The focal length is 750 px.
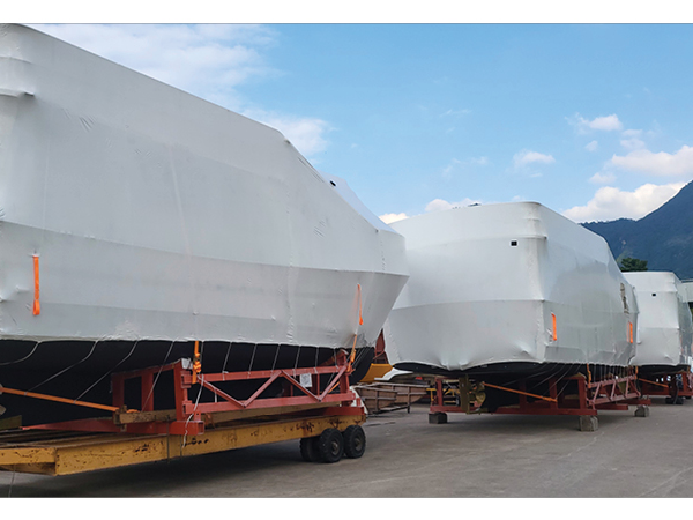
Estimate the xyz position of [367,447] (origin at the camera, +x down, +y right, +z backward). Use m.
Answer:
(2.88, 0.32, -11.49)

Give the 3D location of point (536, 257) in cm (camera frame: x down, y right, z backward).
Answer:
(-5, 314, -1256)

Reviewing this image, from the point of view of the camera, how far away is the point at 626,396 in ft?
57.6

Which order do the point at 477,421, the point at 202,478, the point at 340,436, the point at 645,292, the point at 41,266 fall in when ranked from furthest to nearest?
1. the point at 645,292
2. the point at 477,421
3. the point at 340,436
4. the point at 202,478
5. the point at 41,266

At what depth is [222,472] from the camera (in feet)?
29.2

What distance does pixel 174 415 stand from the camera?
7660 mm

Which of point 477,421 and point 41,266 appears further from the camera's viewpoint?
point 477,421

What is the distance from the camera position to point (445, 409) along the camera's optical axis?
49.2ft

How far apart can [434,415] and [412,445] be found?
4060 mm

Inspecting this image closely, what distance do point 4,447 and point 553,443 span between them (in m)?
8.60

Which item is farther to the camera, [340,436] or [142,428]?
[340,436]

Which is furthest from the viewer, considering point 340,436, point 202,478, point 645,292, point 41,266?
point 645,292

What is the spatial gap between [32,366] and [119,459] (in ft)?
4.19

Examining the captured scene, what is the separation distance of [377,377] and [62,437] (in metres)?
16.1

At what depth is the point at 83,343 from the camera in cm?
631

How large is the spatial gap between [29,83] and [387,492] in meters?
5.06

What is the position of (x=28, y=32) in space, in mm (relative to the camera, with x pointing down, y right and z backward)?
(-1882, -2637, -6059)

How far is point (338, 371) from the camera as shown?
973 cm

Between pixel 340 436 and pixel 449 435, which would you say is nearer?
pixel 340 436

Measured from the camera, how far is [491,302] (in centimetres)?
1253

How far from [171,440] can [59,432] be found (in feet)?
3.87

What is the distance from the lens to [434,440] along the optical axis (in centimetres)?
1249

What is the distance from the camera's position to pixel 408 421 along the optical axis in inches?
654
